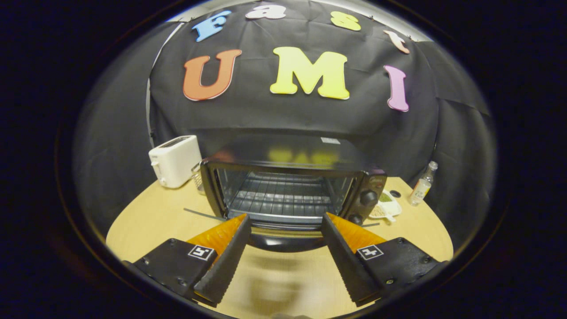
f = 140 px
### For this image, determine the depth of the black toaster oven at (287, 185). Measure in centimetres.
The black toaster oven at (287, 185) sits about 41.3 centimetres away.

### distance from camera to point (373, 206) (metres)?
Approximately 0.237 metres.

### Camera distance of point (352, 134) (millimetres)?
Depth: 599 millimetres.

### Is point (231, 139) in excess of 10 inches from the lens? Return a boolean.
true

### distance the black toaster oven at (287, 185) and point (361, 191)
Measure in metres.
About 0.232 metres.

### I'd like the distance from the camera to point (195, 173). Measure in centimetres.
The depth is 38.6 centimetres.

